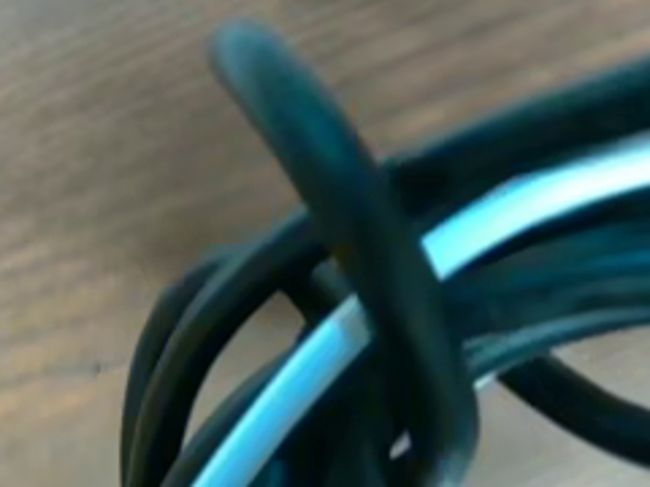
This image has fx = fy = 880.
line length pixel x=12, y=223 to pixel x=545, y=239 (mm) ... 264
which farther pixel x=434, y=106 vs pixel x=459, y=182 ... pixel x=434, y=106
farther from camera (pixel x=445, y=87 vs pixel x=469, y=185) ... pixel x=445, y=87
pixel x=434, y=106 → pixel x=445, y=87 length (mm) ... 8
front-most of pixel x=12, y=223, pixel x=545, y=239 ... pixel x=545, y=239
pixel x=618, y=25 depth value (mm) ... 318
